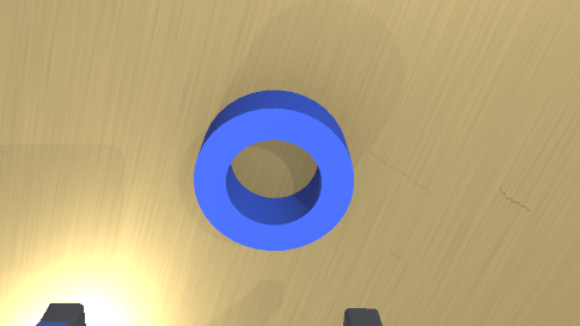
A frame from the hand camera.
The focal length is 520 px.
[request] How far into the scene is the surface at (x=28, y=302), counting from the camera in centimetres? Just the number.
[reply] 21.6
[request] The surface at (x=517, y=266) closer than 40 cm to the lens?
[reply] Yep
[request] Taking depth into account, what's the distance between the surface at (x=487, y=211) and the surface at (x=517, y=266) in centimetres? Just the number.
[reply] 3.0
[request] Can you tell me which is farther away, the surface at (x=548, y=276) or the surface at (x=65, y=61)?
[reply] surface at (x=548, y=276)
